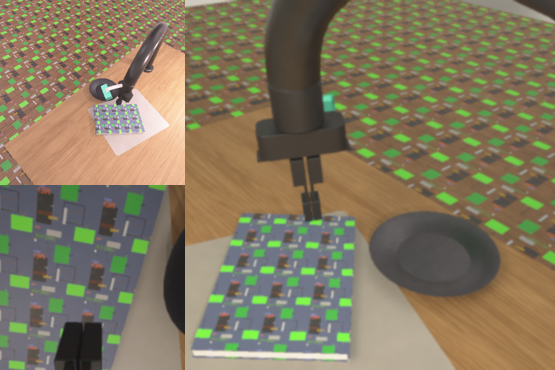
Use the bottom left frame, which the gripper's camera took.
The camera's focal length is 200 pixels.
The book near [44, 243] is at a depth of 172 millimeters.
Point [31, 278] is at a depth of 183 millimeters.
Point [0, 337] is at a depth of 204 millimeters.
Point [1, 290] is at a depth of 186 millimeters.
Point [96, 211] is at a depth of 165 millimeters.
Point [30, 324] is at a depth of 200 millimeters.
